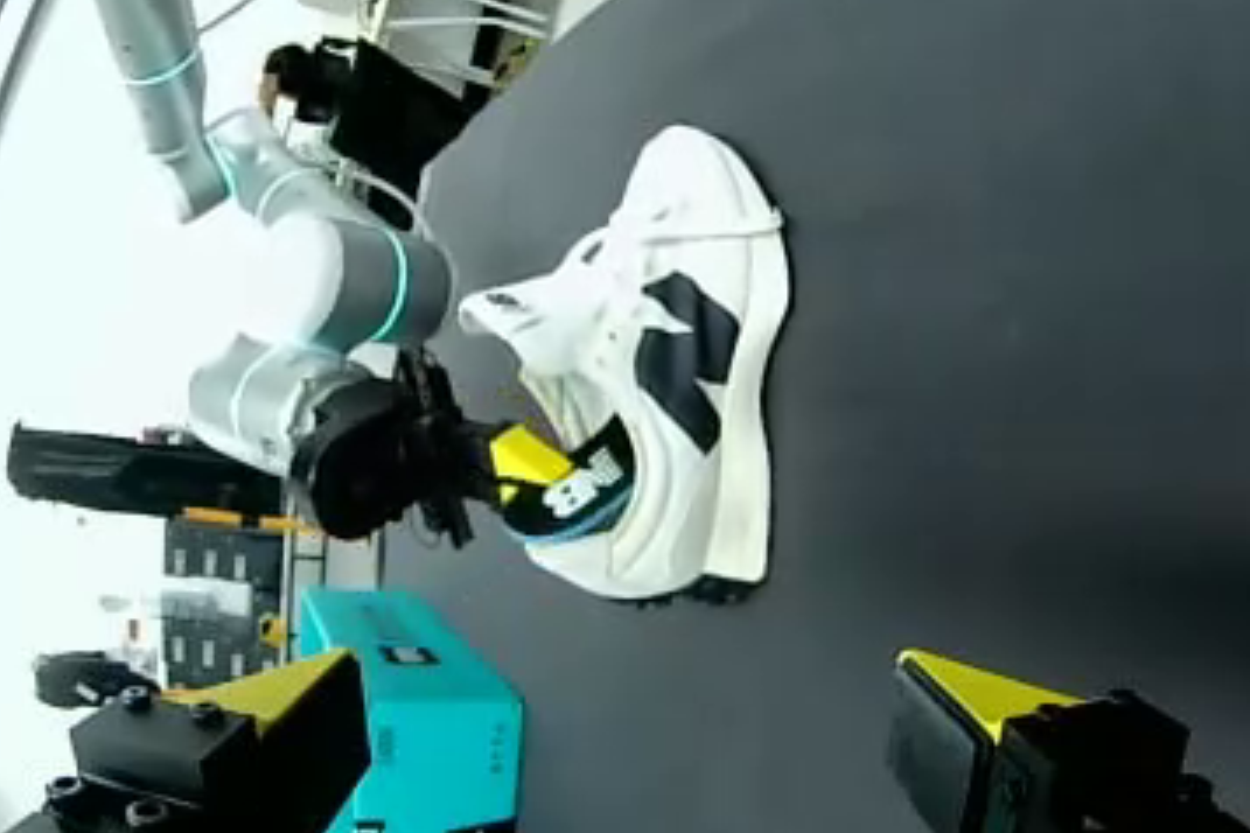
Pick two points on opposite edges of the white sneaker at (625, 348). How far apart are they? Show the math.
Actual size ≈ 23.0 cm
Edges: (625, 194), (625, 596)
Size in pixels = 596 − 194 = 402 px
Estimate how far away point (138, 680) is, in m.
2.153
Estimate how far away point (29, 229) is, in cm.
249.5
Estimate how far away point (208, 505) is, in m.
2.342
